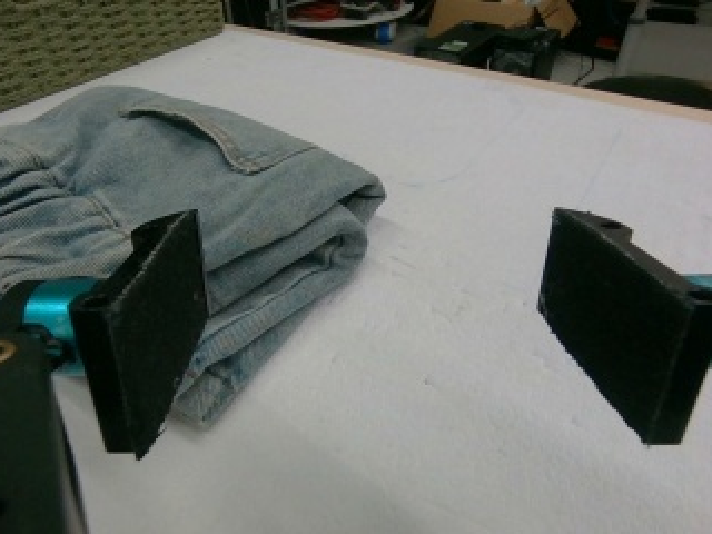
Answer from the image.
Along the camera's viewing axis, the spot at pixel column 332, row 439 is 17.0 centimeters out.
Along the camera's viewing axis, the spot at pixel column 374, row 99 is 40.4 centimeters out.
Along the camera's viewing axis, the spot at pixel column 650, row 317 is 7.9 centimeters out.
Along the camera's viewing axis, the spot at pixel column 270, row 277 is 20.8 centimeters out.
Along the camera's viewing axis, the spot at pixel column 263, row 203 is 19.9 centimeters out.
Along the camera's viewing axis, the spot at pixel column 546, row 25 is 228.6 centimeters out.
